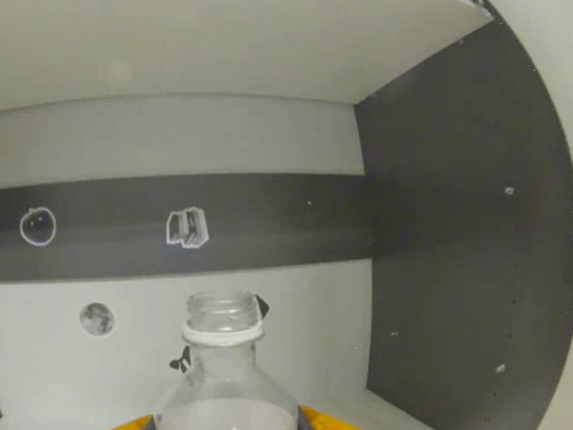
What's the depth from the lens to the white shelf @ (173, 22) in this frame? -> 0.22 m
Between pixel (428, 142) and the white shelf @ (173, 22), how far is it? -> 0.27 m
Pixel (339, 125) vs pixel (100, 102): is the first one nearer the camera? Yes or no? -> no
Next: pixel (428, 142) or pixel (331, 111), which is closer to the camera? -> pixel (428, 142)
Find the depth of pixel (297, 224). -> 0.39 m
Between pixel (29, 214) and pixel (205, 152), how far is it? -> 0.21 m
